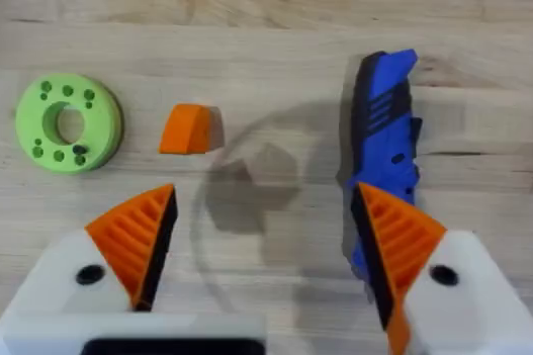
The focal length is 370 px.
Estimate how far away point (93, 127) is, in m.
0.322
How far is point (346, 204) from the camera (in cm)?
34.1
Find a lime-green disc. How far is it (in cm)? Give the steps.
Pixel: (59, 91)
Endpoints: (16, 123), (121, 123)
Size in the image = 121 - 16 = 105 px
Physical size ≈ 9.1 cm
Distance = focal length * physical size / size in the image = 370 * 9.1 / 105 = 32.1 cm
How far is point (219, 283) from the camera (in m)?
0.351
